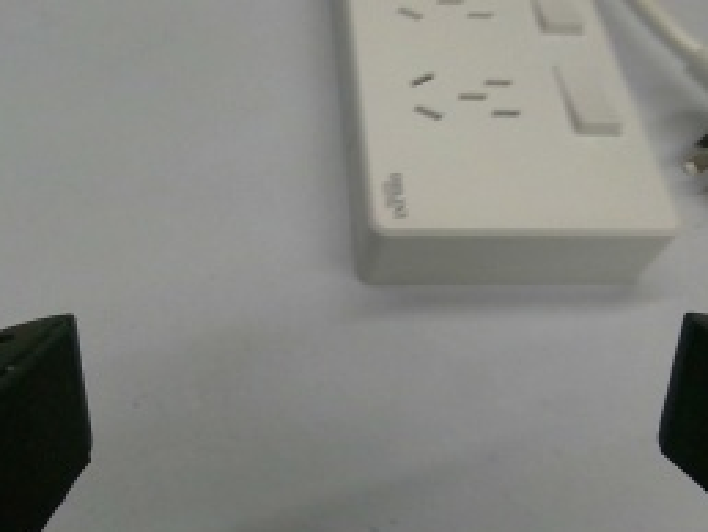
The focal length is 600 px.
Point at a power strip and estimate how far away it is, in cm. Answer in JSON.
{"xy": [511, 187], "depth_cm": 16.1}
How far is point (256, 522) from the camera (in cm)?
13.9
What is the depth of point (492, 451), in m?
0.151
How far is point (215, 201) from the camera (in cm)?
18.1
